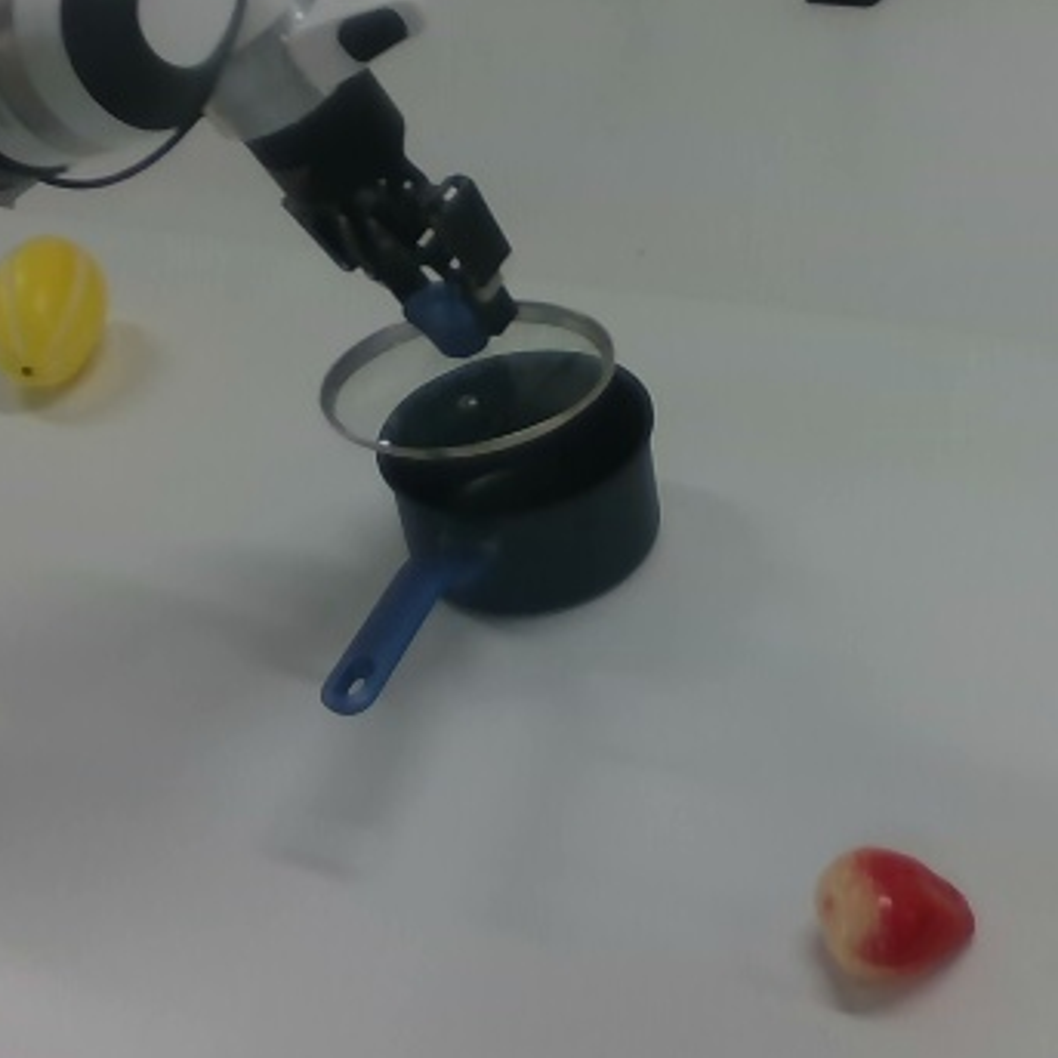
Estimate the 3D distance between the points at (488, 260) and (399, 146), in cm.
7.6
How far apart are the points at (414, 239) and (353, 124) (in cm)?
8.0
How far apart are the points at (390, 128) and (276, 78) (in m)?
0.07
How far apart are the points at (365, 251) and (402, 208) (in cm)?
6.6
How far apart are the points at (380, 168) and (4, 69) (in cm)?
21.1
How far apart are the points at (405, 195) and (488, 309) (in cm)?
8.8
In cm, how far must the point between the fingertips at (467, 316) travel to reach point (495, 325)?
3.8
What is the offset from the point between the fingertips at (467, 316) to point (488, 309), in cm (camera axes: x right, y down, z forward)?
1.4, -0.2, -3.9
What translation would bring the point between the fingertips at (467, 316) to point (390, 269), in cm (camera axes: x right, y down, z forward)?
-4.3, -2.6, -0.3
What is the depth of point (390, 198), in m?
0.97
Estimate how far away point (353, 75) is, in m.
0.94
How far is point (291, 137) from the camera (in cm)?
93.3
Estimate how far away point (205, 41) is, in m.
0.82
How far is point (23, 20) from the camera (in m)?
0.79
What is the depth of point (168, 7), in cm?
80.8
